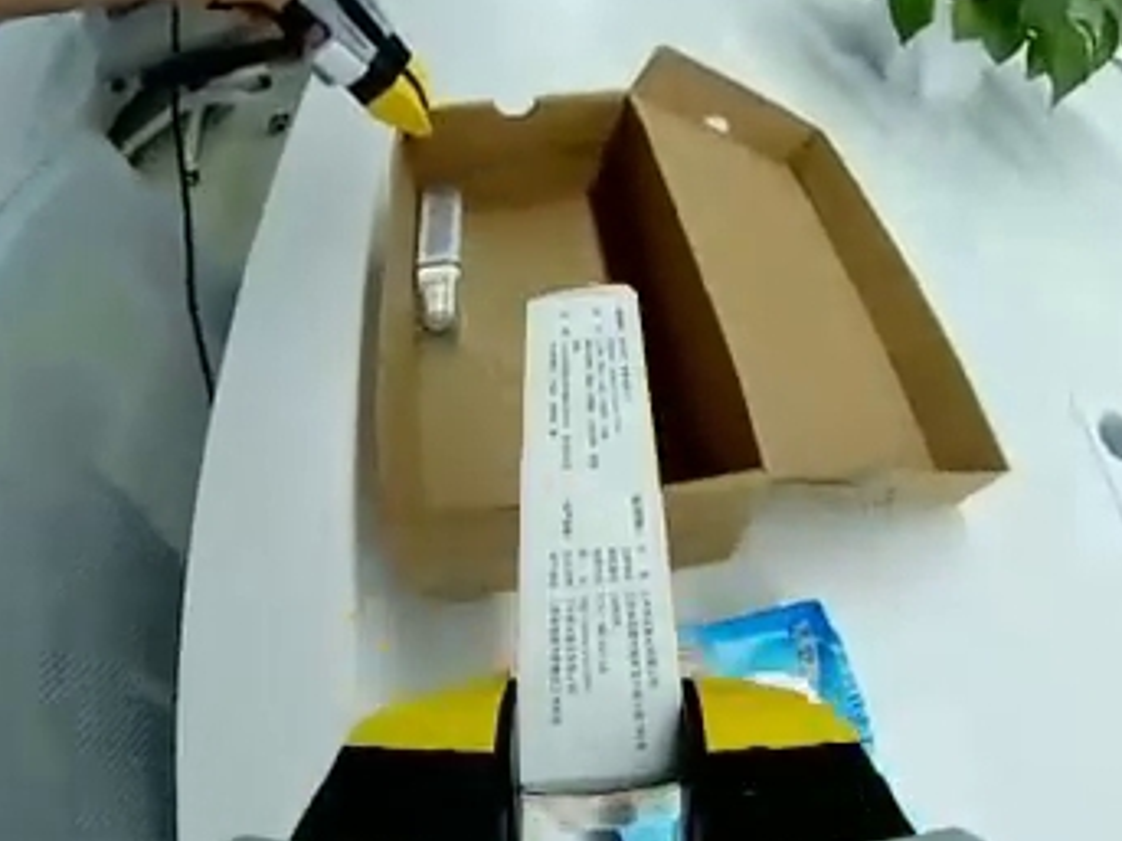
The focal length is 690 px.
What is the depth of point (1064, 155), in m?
0.607
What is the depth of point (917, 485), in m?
0.283
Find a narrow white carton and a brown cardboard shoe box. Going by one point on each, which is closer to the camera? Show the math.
Narrow white carton: at (603, 698), depth ≈ 10.5 cm
Brown cardboard shoe box: at (806, 364), depth ≈ 33.5 cm
Compare the depths: 10.5 < 33.5
Answer: narrow white carton
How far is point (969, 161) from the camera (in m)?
0.574
